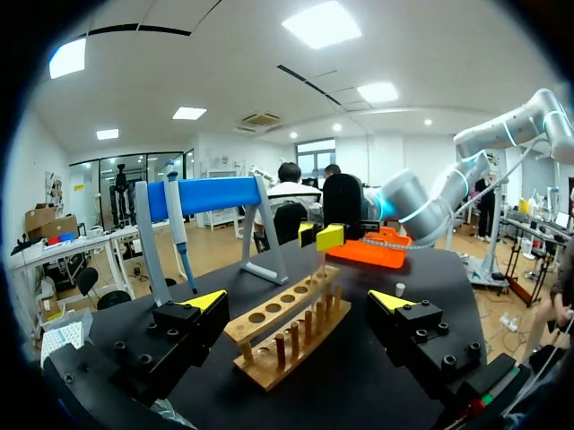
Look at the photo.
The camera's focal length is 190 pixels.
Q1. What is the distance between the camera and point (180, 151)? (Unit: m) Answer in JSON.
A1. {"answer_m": 4.802}

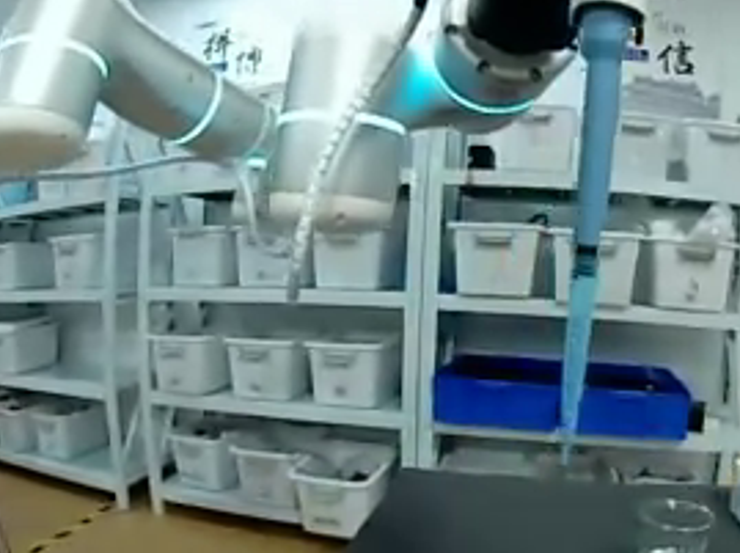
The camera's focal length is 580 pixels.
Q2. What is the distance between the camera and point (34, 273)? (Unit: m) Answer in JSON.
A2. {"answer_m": 2.715}

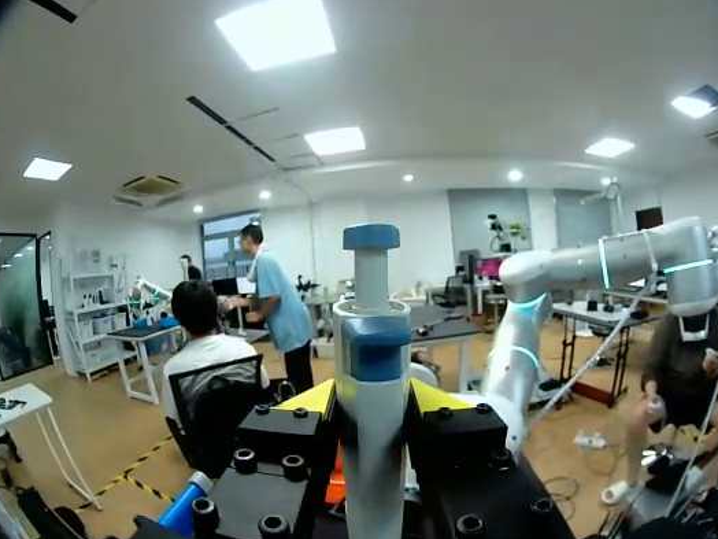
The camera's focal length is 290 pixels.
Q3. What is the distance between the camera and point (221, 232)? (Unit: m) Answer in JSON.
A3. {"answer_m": 5.714}

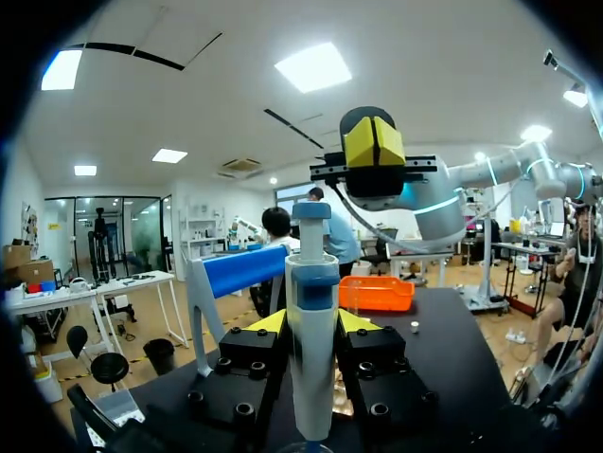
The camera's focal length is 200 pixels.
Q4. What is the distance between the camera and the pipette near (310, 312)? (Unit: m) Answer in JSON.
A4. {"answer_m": 0.084}

